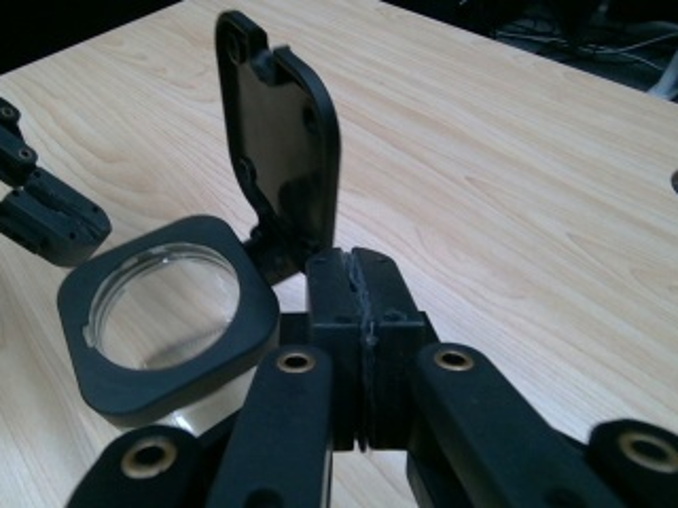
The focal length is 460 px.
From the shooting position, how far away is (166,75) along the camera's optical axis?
430mm

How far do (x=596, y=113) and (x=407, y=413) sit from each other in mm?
380

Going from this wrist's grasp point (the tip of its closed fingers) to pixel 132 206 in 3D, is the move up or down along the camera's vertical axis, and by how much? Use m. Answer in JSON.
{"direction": "up", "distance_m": 0.040}

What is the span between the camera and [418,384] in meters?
0.070

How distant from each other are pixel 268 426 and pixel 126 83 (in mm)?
452

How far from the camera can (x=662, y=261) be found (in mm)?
282

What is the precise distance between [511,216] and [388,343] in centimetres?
25.3

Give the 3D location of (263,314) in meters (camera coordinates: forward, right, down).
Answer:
(0.165, -0.027, 0.022)

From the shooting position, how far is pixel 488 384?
66 mm

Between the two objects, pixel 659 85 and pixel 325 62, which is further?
pixel 659 85

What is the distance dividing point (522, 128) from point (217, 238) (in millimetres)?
278

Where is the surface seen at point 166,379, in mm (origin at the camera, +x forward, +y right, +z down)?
(150, -58, 42)

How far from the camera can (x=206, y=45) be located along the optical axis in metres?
0.463

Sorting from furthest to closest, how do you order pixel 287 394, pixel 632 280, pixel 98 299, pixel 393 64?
pixel 393 64, pixel 632 280, pixel 98 299, pixel 287 394

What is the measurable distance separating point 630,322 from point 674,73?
154.2 centimetres

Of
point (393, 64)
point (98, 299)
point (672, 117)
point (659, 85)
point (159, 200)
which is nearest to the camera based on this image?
point (98, 299)

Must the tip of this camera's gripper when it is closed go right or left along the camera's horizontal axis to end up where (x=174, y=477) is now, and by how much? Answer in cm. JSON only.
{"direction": "left", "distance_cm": 2.0}

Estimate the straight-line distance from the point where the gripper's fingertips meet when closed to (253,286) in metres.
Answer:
0.069

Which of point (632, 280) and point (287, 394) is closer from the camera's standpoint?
point (287, 394)

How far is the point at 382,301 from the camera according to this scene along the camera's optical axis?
86 millimetres

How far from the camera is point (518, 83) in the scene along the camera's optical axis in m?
0.406

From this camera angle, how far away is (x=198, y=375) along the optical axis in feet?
0.496

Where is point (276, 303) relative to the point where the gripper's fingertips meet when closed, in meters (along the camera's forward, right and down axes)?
(0.056, -0.024, 0.012)

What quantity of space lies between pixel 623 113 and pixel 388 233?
22.8 cm

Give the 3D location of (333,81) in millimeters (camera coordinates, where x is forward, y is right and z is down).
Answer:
(416, -5, -156)

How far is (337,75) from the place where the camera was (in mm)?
422

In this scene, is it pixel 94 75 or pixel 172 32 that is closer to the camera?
pixel 94 75
